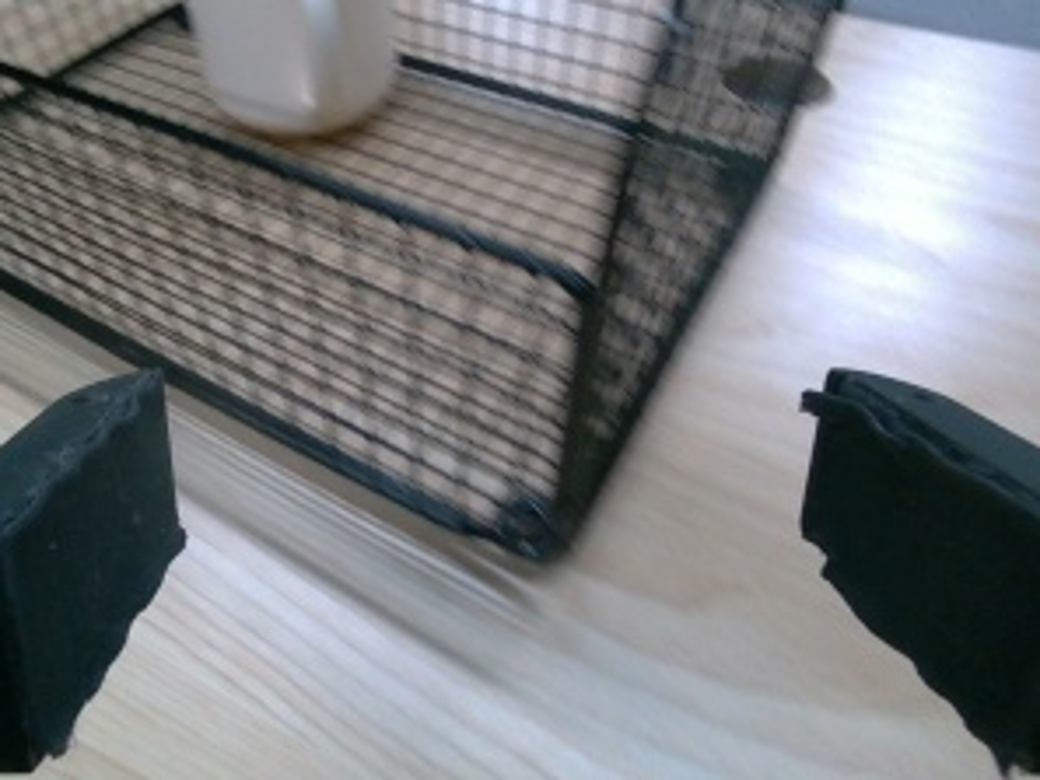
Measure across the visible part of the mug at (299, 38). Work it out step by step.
True size ≈ 7.7 cm
Edge pixels: (197, 38), (393, 38)
Size in the image = 393 − 197 = 196 px
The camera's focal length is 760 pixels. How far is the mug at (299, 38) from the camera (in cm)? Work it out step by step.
Depth = focal length × true size / size in the image = 760 × 7.7 / 196 = 29.9 cm
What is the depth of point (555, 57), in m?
0.373
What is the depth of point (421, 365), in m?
0.245
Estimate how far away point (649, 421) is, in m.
0.230
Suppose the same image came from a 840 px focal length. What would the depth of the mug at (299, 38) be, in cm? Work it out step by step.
Depth = focal length × true size / size in the image = 840 × 7.7 / 196 = 33.0 cm
